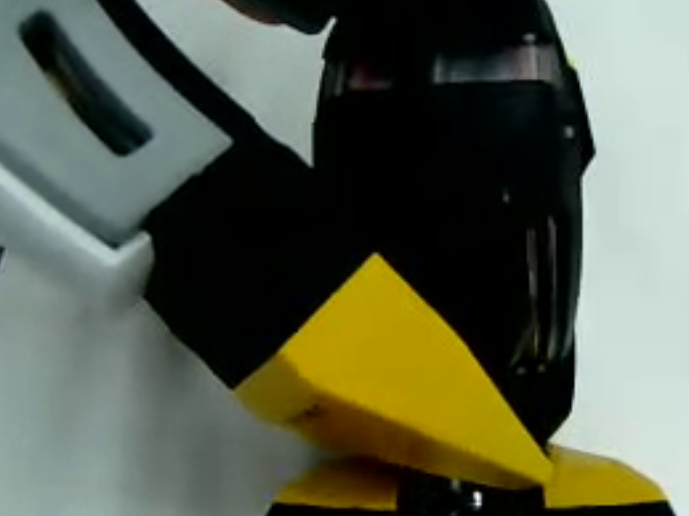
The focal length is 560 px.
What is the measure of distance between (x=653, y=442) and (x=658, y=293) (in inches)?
1.67

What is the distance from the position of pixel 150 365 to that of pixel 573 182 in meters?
0.136

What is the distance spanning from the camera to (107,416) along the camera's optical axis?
0.531 ft

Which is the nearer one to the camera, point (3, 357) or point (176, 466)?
point (176, 466)

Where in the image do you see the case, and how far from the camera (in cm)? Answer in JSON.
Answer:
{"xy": [456, 168], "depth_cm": 8.5}

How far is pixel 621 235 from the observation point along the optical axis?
0.149m

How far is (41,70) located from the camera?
7.1 centimetres

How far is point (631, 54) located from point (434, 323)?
0.167 m

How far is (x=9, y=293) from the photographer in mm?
199

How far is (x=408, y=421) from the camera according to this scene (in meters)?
0.074

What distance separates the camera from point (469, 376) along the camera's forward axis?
7.8 cm

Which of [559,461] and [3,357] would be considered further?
[3,357]

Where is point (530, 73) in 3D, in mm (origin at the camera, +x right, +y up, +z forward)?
(29, 30, 83)

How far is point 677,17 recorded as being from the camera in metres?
0.189

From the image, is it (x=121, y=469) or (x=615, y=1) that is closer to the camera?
(x=121, y=469)

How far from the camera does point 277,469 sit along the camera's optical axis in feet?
0.465

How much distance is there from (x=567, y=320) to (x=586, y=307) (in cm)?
5.2

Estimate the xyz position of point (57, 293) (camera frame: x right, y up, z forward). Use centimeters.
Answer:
(-10.9, -1.6, 19.2)
